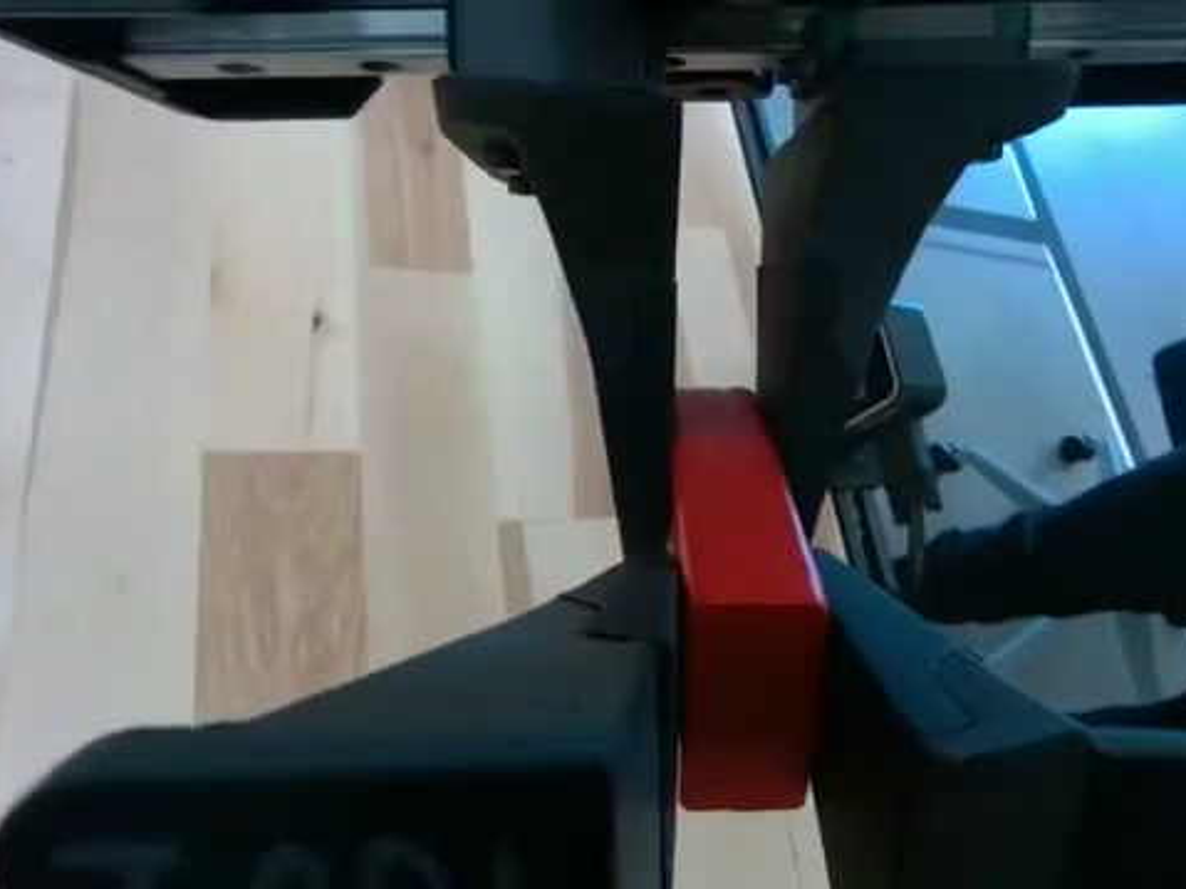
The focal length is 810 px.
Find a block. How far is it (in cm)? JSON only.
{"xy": [744, 622], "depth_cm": 8.2}
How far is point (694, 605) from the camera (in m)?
0.08
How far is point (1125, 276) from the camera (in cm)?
179.0
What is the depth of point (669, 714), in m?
0.07
